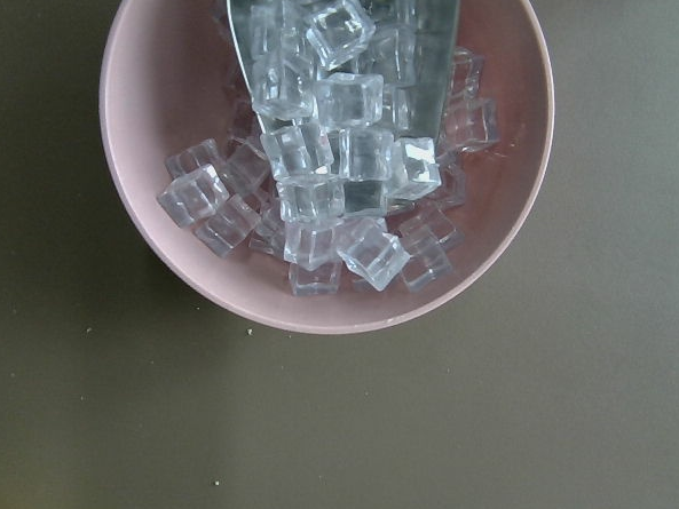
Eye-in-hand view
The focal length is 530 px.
Pixel [384, 46] appears at a camera distance of 242 millimetres.
Along the camera's viewing axis, pixel [231, 93] is 306 millimetres out.
Between pixel [151, 418] and pixel [510, 137], the lens is nearest to pixel [510, 137].
From where the picture was taken, pixel [107, 103] is about 226 millimetres away.
Pixel [95, 396] appears at a camera distance of 333 millimetres.
Pixel [606, 347] appears at a camera distance of 351 millimetres.
A straight line from pixel [107, 103] to pixel [510, 137] would be 191 millimetres long.
